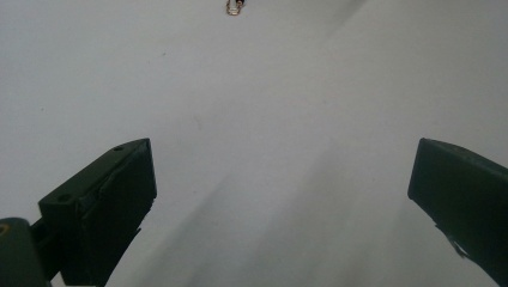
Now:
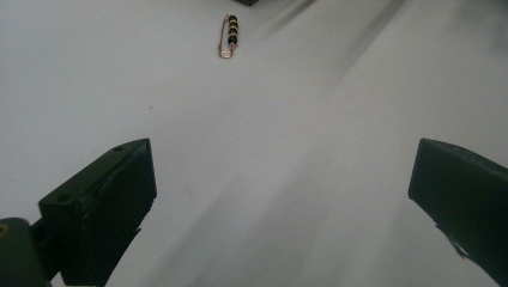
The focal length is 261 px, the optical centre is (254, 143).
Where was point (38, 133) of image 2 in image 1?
[65, 73]
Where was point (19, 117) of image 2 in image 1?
[48, 61]
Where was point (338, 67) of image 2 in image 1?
[340, 23]
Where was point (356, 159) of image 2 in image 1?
[353, 98]
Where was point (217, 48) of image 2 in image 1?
[225, 6]
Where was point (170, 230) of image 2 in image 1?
[181, 149]
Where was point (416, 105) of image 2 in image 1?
[413, 56]
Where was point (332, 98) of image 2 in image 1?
[333, 49]
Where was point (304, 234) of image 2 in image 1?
[302, 156]
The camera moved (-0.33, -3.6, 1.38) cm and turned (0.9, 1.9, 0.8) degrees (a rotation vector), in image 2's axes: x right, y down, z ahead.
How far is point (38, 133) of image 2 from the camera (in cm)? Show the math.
In image 1: (65, 73)
Lens distortion: small
With the camera's turn undone = (65, 73) rotated by (-0.9, -1.9, -0.8) degrees = (51, 78)
Shift in y = 78 - 133 = -55 px
Pixels from centre = 78 - 143 = -65 px
Depth = (focal length * move down - pixels from centre * move ahead) / shift = (261 * (-3.6) - (-65) * 1.38) / (-55) = (-939.6 - (-89.7)) / (-55) = -849.9 / (-55) = 15.5 cm
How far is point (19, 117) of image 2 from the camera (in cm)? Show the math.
In image 1: (48, 61)
Lens distortion: small
With the camera's turn undone = (48, 61) rotated by (-0.9, -1.9, -0.8) degrees = (33, 66)
Shift in y = 66 - 117 = -51 px
Pixels from centre = 66 - 143 = -77 px
Depth = (focal length * move down - pixels from centre * move ahead) / shift = (261 * (-3.6) - (-77) * 1.38) / (-51) = (-939.6 - (-106.26)) / (-51) = -833.34 / (-51) = 16.3 cm
